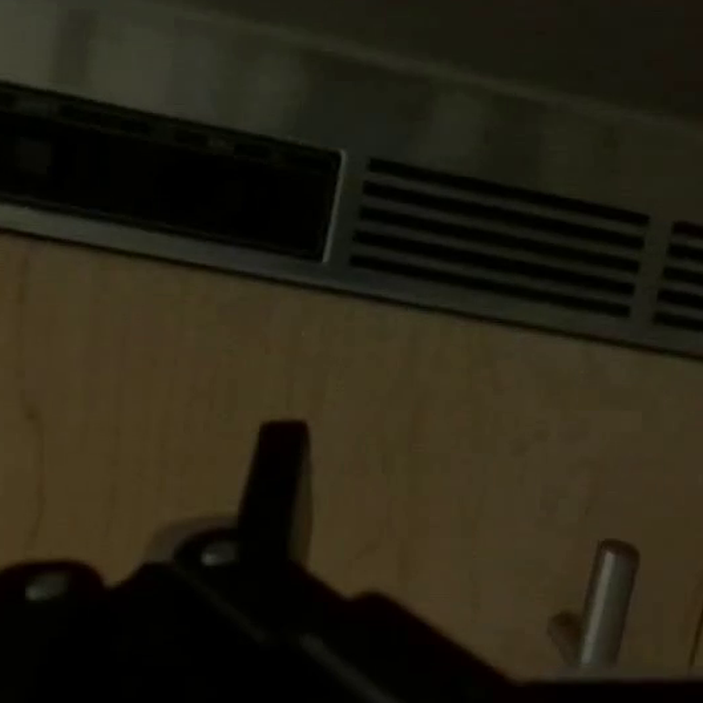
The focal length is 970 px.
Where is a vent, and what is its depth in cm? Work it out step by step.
Location: (460, 233)
Edge pixels: (358, 212), (638, 268)
Size in pixels = sqrt((638 - 358)^2 + (268 - 212)^2) = 286 px
Actual size ≈ 8.1 cm
Distance from the camera = focal length * actual size / size in pixels = 970 * 8.1 / 286 = 27.5 cm
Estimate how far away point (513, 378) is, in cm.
27.9
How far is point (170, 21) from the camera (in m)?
0.245
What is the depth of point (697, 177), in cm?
27.2
